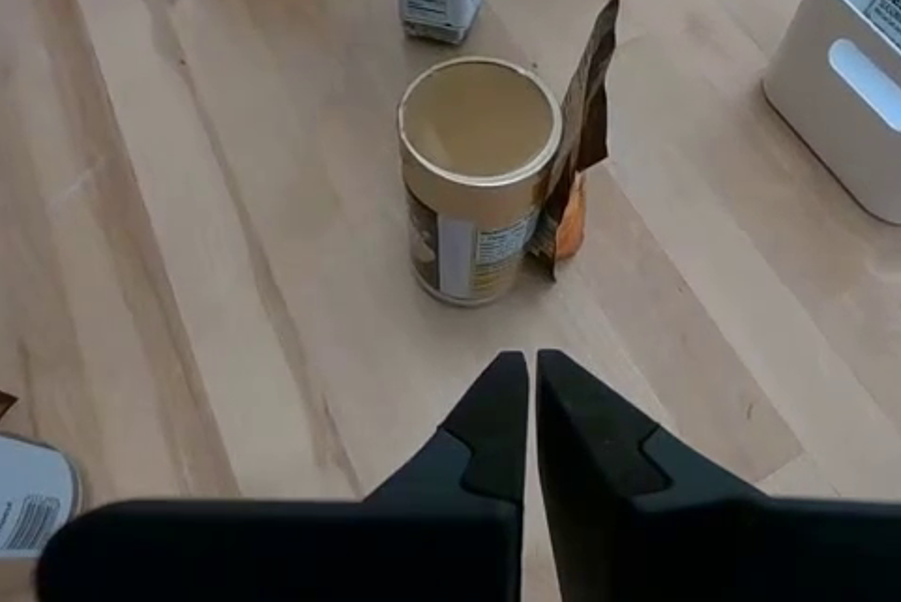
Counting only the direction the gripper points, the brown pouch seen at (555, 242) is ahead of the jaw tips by 16 cm.
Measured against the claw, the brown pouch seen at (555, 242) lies right.
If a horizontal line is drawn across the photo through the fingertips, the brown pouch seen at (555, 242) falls above it.
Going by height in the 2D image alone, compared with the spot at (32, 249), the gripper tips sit lower.
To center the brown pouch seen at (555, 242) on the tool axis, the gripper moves 3 cm right and 3 cm down.
